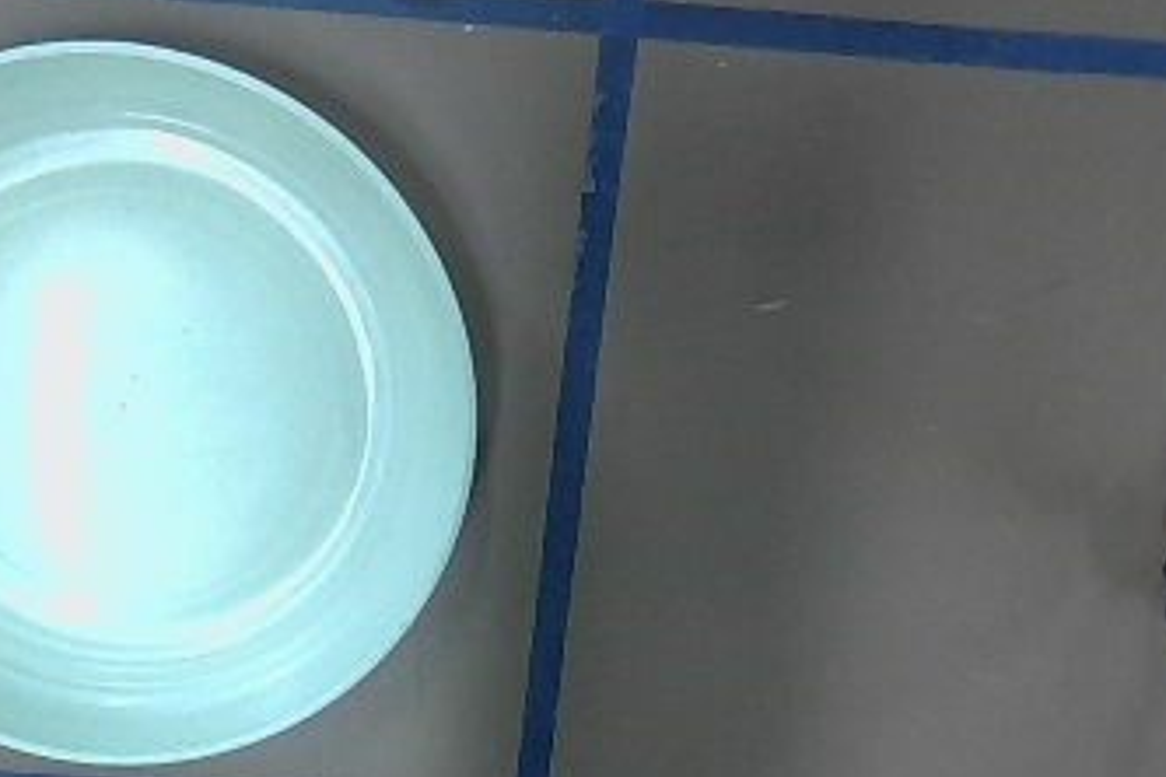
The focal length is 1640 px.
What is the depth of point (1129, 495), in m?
0.471
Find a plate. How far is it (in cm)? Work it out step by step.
Location: (110, 407)
Opposite edges: (106, 43), (106, 761)
Size in the image = 761 - 43 = 718 px
True size: about 19.7 cm
Distance from the camera = focal length * true size / size in the image = 1640 * 19.7 / 718 = 45.0 cm
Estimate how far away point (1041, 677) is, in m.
0.486
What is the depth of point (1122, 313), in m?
0.456
